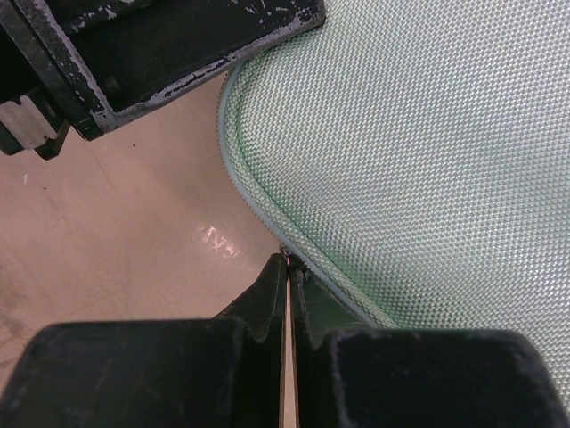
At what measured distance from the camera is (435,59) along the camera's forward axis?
12.2 centimetres

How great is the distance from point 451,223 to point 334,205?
0.04 metres

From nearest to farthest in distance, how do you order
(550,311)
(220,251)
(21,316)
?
(550,311)
(220,251)
(21,316)

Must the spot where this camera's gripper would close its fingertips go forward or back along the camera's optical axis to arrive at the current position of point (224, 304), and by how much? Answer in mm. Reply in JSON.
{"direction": "forward", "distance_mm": 73}

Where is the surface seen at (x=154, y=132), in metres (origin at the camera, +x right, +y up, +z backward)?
(-0.090, 0.057, -0.229)

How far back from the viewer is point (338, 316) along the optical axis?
0.268ft

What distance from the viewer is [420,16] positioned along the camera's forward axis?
0.401ft

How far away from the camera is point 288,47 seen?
12.3 cm

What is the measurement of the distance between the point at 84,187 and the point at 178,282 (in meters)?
0.09

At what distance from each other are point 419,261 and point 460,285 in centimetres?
1.5

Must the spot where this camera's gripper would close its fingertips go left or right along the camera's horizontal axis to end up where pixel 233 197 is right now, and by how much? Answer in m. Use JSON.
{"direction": "left", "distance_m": 0.035}

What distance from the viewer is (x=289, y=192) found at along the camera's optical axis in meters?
0.12

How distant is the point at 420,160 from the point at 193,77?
77mm

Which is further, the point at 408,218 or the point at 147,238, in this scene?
the point at 147,238

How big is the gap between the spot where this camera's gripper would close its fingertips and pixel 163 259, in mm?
115

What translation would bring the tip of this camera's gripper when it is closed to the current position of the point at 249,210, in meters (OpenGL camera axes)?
(-0.025, 0.023, -0.071)

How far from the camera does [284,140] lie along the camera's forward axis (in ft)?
0.40

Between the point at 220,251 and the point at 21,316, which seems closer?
the point at 220,251

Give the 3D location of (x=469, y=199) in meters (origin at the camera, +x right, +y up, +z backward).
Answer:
(0.059, 0.007, -0.116)

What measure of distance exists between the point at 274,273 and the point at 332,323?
0.137 feet

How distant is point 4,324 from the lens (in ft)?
0.81

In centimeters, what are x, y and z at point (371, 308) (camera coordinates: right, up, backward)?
(2.6, -2.9, -11.4)

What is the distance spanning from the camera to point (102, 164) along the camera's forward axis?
0.23 meters

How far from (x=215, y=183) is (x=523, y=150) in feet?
0.54

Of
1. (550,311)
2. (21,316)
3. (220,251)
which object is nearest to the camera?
(550,311)

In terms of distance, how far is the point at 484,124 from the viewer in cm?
11.9

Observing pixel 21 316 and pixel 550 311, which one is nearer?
pixel 550 311
